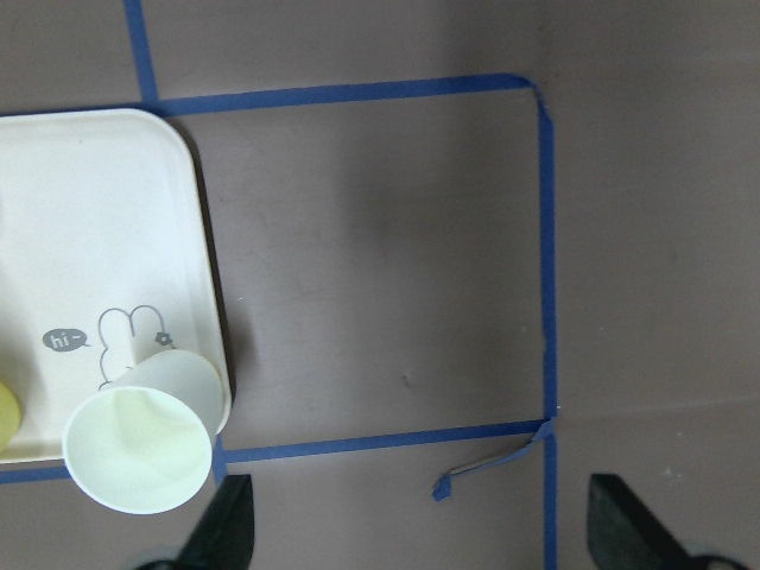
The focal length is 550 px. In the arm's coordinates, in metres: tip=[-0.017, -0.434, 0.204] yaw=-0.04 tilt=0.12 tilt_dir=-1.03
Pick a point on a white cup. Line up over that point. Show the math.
White cup: at (138, 439)
Going straight down, the gripper lands at: (382, 306)
Gap right in the image ≈ -0.160 m
Gap up in the image ≈ -0.075 m
Image right, in the arm's axes = (cos(yaw), sin(yaw)) = (cos(-0.04), sin(-0.04)) = (0.999, -0.040)
Image up, in the arm's axes = (-sin(yaw), cos(yaw)) = (0.040, 0.999)
Move = gap right × image right + gap up × image up = -0.160 × (0.999, -0.040) + (-0.075) × (0.040, 0.999) = (-0.163, -0.069) m
New position = tip + move = (-0.017, -0.434) + (-0.163, -0.069) = (-0.180, -0.503) m
Distance to move = √((-0.163)² + (-0.069)²) = 0.177 m
Lined up to begin with (within 0.02 m)? 0.177 ≥ 0.02, so no
